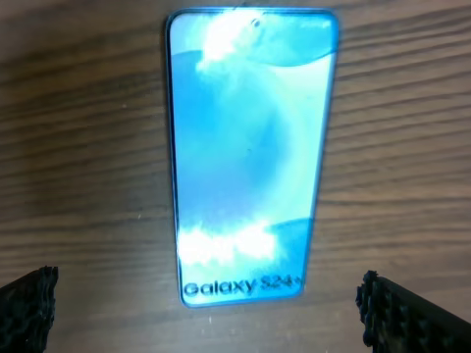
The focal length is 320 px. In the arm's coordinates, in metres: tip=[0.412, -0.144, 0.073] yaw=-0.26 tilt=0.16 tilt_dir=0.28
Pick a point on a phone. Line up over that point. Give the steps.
Phone: pixel (250, 54)
Going straight down, the gripper lands at: (192, 194)
Offset right in the picture ≈ 0.025 m
Offset up in the picture ≈ 0.066 m
Picture right, in the arm's axes = (cos(yaw), sin(yaw)) = (cos(-0.26), sin(-0.26)) = (0.966, -0.257)
Picture up, in the arm's axes = (-sin(yaw), cos(yaw)) = (0.257, 0.966)
Move = offset right × picture right + offset up × picture up = 0.025 × (0.966, -0.257) + 0.066 × (0.257, 0.966) = (0.041, 0.057) m
Goal = tip + move = (0.412, -0.144) + (0.041, 0.057) = (0.453, -0.087) m
Length of the move = √(0.041² + 0.057²) = 0.070 m
Lined up to begin with (within 0.02 m)? 0.070 ≥ 0.02, so no
